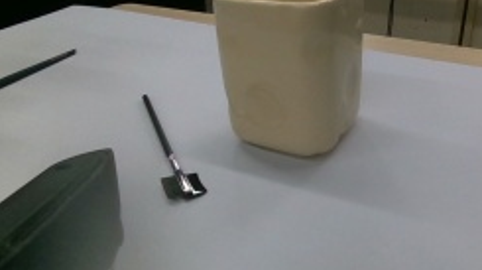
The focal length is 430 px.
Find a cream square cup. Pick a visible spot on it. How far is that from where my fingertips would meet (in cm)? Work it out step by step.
Where the fingertips would meet: at (319, 167), depth ≈ 11.2 cm
Cream square cup: at (288, 12), depth ≈ 24.2 cm
Ahead = object depth − fingertip depth = 24.2 − 11.2 = 13.0 cm
Right of the fingertips ≈ -0.7 cm
Down from the fingertips ≈ -7.8 cm
Distance = √(ahead² + right² + down²) = √(13.0² + (-0.7)² + (-7.8)²) = 15.2 cm
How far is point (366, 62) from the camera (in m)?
0.438
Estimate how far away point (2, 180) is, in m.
0.301
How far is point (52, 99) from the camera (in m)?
0.408
